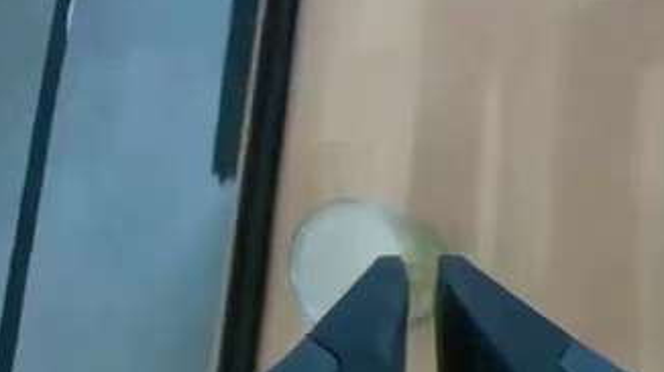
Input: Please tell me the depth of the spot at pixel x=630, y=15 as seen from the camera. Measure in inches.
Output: Its depth is about 15.5 in.
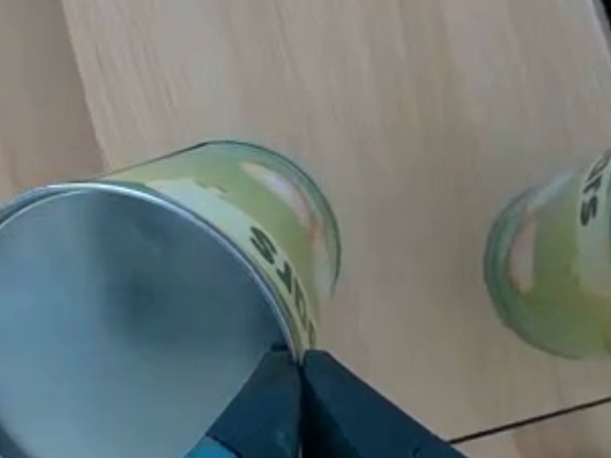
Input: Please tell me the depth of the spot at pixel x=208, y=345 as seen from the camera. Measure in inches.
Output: Its depth is about 4.8 in.
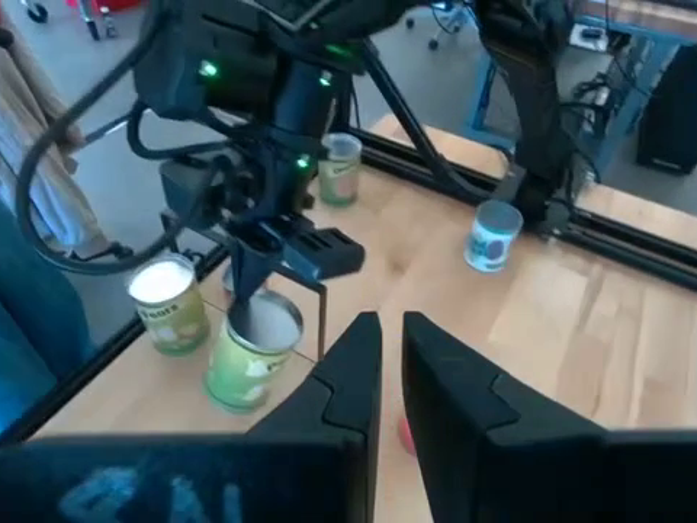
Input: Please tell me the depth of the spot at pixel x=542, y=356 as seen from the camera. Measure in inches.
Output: Its depth is about 23.6 in.
